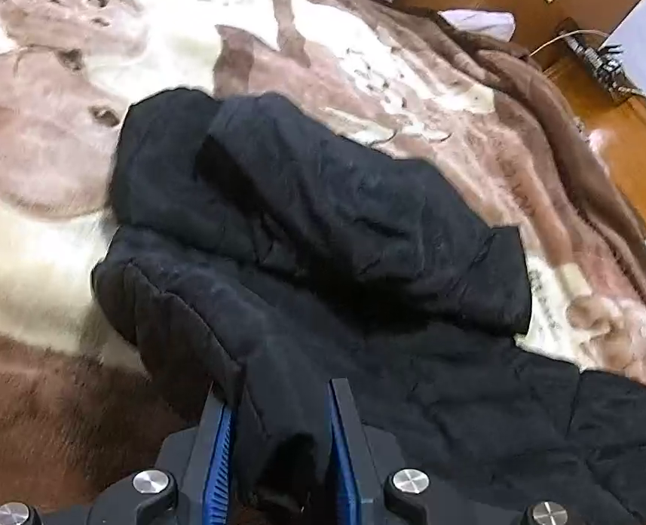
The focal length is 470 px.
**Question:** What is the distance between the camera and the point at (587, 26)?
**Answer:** That's 55.5 in.

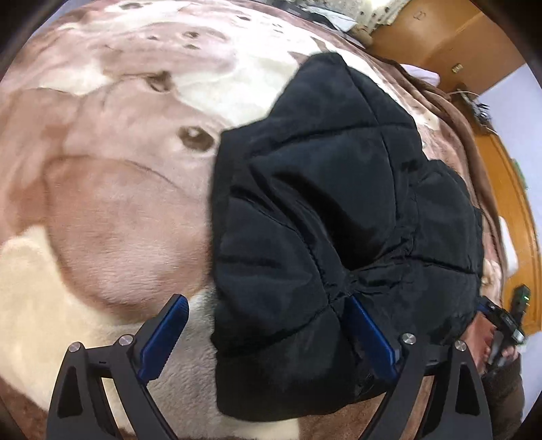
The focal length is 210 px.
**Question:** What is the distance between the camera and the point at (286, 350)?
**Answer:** That's 4.3 in.

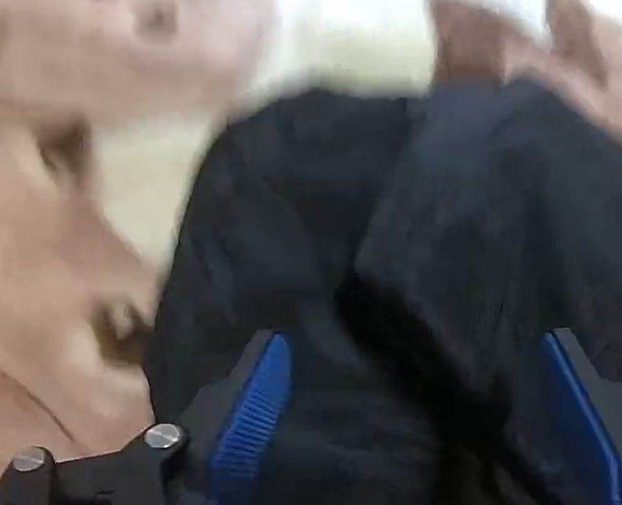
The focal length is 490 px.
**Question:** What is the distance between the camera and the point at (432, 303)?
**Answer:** That's 5.9 in.

